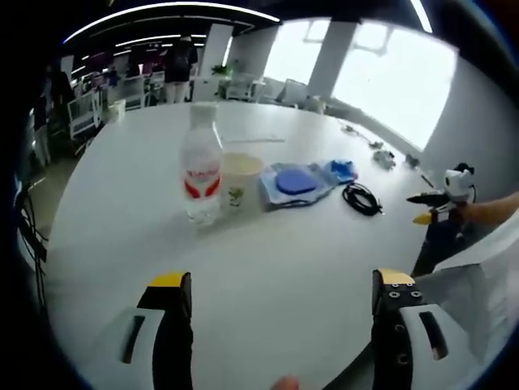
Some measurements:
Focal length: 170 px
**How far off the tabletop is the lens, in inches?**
The camera is at 8.6 inches.

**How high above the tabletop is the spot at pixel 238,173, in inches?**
Its height is 3.1 inches.

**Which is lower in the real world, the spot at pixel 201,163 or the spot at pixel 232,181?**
It's the spot at pixel 232,181.

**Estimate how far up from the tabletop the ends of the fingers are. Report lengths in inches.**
I'd estimate 4.0 inches.

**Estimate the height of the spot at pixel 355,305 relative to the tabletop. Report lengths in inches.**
Its height is 0.0 inches.

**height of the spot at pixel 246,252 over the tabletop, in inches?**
Its height is 0.0 inches.

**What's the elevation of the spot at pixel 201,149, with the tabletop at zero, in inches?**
It's 5.1 inches up.

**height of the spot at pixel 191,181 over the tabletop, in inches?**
Its height is 3.6 inches.

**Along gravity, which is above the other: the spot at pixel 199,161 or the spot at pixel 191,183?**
It's the spot at pixel 199,161.

